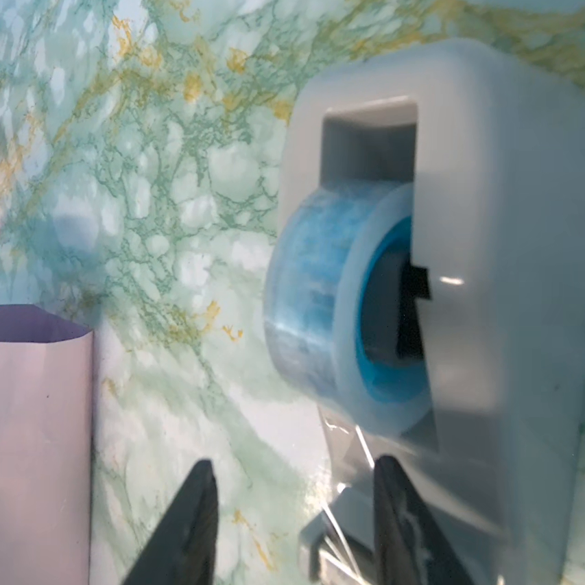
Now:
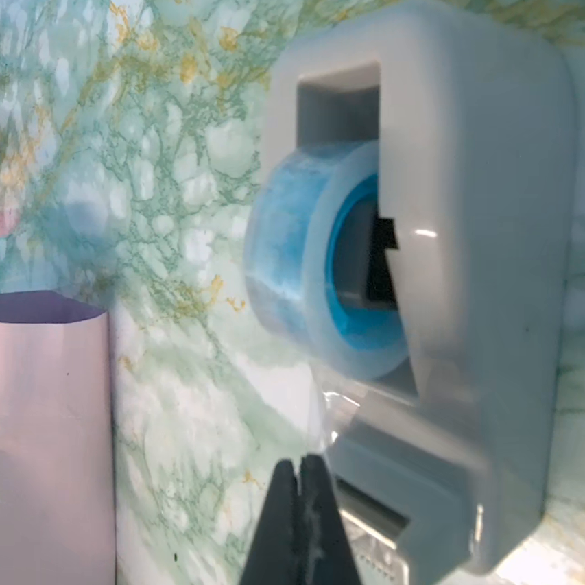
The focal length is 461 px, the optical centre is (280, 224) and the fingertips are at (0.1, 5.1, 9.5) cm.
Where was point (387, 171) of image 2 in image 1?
[421, 217]
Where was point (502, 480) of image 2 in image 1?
[524, 543]
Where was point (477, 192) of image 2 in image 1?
[514, 243]
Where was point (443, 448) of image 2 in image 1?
[464, 509]
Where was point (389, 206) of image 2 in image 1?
[423, 254]
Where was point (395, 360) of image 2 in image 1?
[418, 414]
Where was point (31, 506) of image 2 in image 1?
[0, 537]
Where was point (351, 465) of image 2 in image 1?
[358, 518]
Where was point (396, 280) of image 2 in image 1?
[424, 331]
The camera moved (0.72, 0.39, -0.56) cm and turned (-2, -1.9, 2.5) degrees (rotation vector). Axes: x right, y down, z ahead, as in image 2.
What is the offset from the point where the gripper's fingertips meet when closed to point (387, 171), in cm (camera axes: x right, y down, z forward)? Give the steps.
Match in image 1: (421, 217)
Lens distortion: small
Without the rotation = (421, 217) rotated by (2, 1.9, -2.5) degrees = (437, 194)
Shift in x = 437 − 387 = 50 px
Pixels from centre = 437 − 280 = 157 px
Depth = (focal length × move right − pixels from centre × move ahead) / shift = (461 × 0.72 − 157 × (-0.56)) / 50 = (331.92 − (-87.92)) / 50 = 419.84 / 50 = 8.4 cm
Right of the camera = (x − centre x) × depth / focal length = (387 − 280) × 8.4 / 461 = 1.9 cm
Down from the camera = (y − centre y) × depth / focal length = (171 − 224) × 8.4 / 461 = -1.0 cm
Offset = (right, down, depth) − fingertips = (1.9, -1.0, 8.4) − (0.1, 5.1, 9.5) = (1.8, -6.1, -1.1) cm
Between the fingers? no
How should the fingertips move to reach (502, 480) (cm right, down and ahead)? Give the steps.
Match in image 1: (524, 543)
Lens distortion: small
Without the rotation = (524, 543) rotated by (2, 1.9, -2.5) degrees = (551, 514)
Shift in x = 551 − 502 = 49 px
Pixels from centre = 551 − 280 = 271 px
Depth = (focal length × move right − pixels from centre × move ahead) / shift = (461 × 0.72 − 271 × (-0.56)) / 49 = (331.92 − (-151.76)) / 49 = 483.68 / 49 = 9.9 cm
Right of the camera ≈ 4.7 cm
Down from the camera ≈ 5.1 cm
Offset = (right, down, depth) − fingertips = (4.7, 5.1, 9.9) − (0.1, 5.1, 9.5) = (4.6, 0.0, 0.4) cm
Between the fingers? maybe
